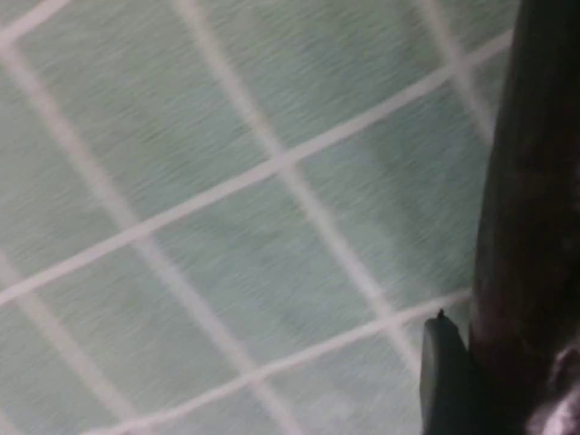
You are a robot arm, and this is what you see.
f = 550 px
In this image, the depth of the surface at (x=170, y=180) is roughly 0.135 m.
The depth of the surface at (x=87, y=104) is 0.131 m.
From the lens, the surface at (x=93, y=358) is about 0.160 m away.
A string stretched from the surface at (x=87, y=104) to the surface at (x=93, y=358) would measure 0.073 m.
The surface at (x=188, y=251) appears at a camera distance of 0.142 m.
